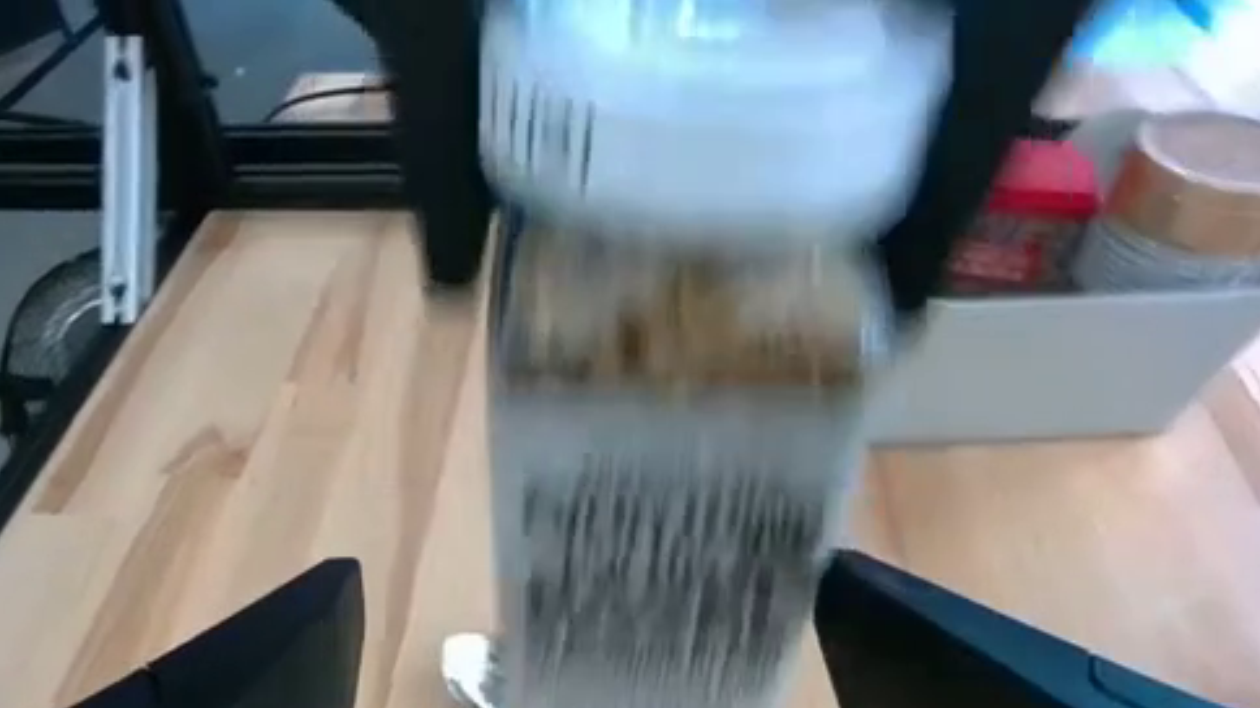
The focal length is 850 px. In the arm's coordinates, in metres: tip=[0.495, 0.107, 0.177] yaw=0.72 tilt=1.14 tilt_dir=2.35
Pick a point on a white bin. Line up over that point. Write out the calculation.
White bin: pixel (1060, 363)
Going straight down, the gripper lands at: (609, 600)
Offset right in the image ≈ 0.174 m
Offset up in the image ≈ 0.181 m
Image right, in the arm's axes = (cos(yaw), sin(yaw)) = (cos(0.72), sin(0.72)) = (0.752, 0.659)
Image up, in the arm's axes = (-sin(yaw), cos(yaw)) = (-0.659, 0.752)
Move = offset right × image right + offset up × image up = 0.174 × (0.752, 0.659) + 0.181 × (-0.659, 0.752) = (0.012, 0.251) m
Goal = tip + move = (0.495, 0.107) + (0.012, 0.251) = (0.507, 0.358) m
Distance to move = √(0.012² + 0.251²) = 0.251 m
Already lined up (within 0.02 m)? 0.251 ≥ 0.02, so no
